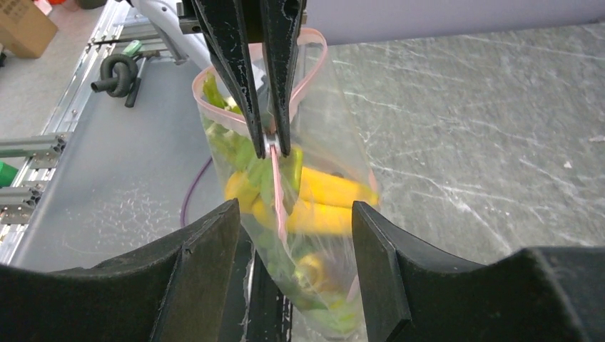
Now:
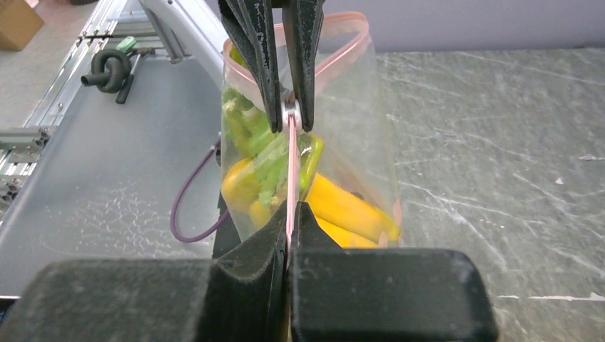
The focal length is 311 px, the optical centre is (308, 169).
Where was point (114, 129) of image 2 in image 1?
[125, 132]
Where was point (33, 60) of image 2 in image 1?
[51, 66]
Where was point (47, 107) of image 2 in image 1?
[62, 113]
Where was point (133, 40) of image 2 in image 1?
[138, 43]
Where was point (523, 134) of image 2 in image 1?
[530, 117]
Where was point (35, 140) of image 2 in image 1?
[53, 147]
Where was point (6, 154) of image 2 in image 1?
[28, 161]
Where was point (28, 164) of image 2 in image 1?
[48, 170]
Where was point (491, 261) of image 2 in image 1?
[496, 248]
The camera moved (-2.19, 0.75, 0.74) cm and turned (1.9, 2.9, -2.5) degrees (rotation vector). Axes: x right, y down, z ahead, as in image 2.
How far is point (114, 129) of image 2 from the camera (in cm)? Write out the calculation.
In image 1: (125, 132)
Lens distortion: small
With the camera's turn undone = (125, 132) rotated by (-1.9, -2.9, 2.5) degrees = (106, 133)
Shift in x = 106 - 114 = -8 px, too small to triangulate
Depth ~ 61.9 cm
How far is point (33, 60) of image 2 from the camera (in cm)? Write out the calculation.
In image 1: (51, 66)
Lens distortion: small
With the camera's turn undone = (51, 66) rotated by (-1.9, -2.9, 2.5) degrees = (31, 61)
Shift in x = 31 - 33 = -2 px, too small to triangulate
Depth ~ 201.8 cm
